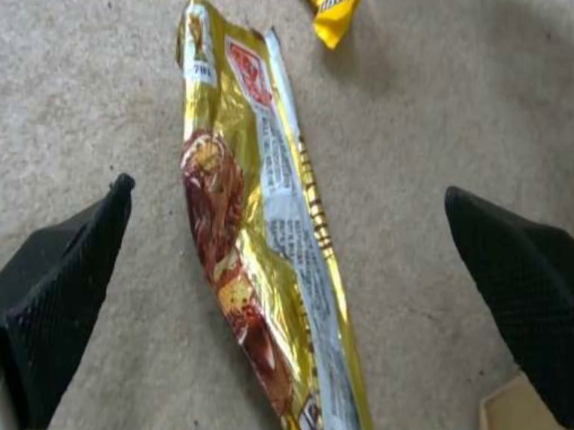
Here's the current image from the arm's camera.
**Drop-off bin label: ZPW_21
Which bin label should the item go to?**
Bin ZPW_21

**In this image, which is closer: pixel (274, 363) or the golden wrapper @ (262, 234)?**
pixel (274, 363)

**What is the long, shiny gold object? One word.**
Wrapper

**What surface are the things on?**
They are on a rough, greyish surface that looks like concrete.

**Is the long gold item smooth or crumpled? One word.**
Crumpled

